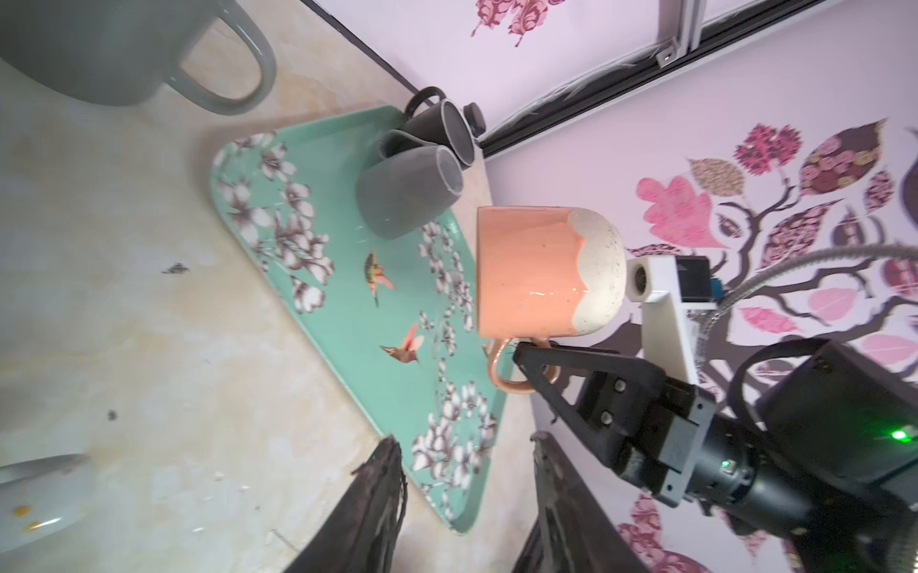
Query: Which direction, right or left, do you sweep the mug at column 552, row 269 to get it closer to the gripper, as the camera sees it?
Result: left
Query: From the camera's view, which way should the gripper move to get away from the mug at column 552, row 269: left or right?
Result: left
